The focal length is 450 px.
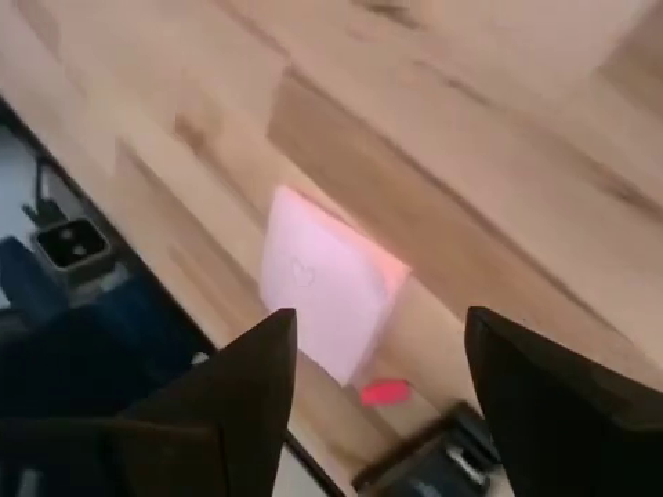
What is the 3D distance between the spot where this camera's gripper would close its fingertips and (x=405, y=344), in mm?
106

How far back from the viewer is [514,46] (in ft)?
0.43

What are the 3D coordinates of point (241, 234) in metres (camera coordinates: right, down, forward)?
(-0.052, -0.008, 0.259)

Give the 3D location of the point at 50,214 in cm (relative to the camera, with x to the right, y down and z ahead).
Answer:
(-22.7, -2.8, 36.6)

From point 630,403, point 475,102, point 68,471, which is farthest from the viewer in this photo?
point 475,102

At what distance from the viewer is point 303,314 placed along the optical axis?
0.25 meters

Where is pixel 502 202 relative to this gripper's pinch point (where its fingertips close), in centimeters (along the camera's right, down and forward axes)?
(4.5, -3.4, 4.4)

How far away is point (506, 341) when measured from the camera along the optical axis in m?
0.08

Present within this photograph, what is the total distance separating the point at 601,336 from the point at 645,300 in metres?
0.02

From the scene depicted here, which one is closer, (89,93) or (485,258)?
(485,258)

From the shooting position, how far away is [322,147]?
194 millimetres

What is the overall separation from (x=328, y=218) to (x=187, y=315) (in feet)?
0.62

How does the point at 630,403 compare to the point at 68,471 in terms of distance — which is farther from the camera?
the point at 630,403

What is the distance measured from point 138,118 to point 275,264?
129 mm

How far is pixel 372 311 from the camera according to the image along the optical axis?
21.5 centimetres

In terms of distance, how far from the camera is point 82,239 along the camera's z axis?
13.77 inches

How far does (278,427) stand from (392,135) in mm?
118

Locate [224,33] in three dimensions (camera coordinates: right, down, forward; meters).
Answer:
(-0.049, -0.098, 0.205)

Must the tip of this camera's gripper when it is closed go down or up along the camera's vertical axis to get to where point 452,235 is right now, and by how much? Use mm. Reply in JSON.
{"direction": "up", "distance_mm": 23}

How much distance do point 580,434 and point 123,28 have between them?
285 mm

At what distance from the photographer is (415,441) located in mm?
234

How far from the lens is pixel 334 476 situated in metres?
0.30

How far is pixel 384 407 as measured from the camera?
23.8 centimetres

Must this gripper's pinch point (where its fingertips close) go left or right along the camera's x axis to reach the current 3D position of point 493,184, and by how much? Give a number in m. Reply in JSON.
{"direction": "right", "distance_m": 0.042}

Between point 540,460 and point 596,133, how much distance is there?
0.10 metres

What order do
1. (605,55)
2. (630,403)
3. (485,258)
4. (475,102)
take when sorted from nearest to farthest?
(630,403)
(605,55)
(475,102)
(485,258)

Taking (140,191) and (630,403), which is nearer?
(630,403)
